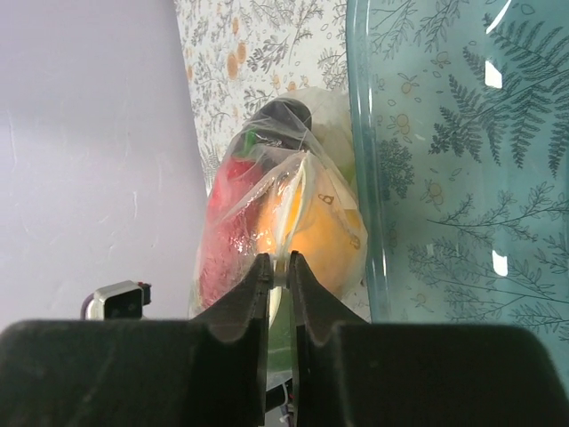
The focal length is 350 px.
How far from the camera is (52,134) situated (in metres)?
0.651

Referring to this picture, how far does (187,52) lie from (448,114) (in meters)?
0.609

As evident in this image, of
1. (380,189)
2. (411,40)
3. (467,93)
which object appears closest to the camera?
(467,93)

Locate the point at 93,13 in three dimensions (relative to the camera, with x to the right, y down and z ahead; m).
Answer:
(-0.370, -0.394, 0.668)

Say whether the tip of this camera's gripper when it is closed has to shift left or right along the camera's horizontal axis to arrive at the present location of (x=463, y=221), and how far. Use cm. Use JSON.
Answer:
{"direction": "right", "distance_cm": 12.6}

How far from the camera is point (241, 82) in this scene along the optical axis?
1.665 ft

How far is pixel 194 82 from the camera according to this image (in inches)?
27.25

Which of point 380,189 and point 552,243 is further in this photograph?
point 380,189

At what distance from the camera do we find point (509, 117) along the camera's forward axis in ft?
0.668

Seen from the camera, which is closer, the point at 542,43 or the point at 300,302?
the point at 300,302

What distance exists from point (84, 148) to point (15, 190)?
0.141 m

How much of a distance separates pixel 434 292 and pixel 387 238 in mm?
60

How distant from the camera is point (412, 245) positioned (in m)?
0.288

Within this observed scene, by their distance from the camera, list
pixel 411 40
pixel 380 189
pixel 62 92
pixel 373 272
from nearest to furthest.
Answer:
pixel 411 40
pixel 380 189
pixel 373 272
pixel 62 92

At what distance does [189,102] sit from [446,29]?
2.109 ft

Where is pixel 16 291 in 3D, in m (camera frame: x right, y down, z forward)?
(-0.500, 0.137, 0.643)

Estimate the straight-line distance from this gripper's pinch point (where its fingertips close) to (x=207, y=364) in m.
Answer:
0.104

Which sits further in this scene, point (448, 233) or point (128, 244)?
point (128, 244)

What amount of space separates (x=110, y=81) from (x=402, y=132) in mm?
641

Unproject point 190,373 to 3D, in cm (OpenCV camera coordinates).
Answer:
(-1.1, 1.8, 4.0)

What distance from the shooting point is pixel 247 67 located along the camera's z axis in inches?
18.95

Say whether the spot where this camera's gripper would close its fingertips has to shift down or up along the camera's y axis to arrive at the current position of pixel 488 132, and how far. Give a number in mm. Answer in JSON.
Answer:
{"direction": "up", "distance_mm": 72}

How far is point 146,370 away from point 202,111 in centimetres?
70.5

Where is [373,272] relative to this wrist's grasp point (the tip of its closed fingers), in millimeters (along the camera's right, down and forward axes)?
(87, 34, 187)

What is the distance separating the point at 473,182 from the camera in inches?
9.11

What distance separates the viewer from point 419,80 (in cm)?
25.2

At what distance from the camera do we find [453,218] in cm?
24.9
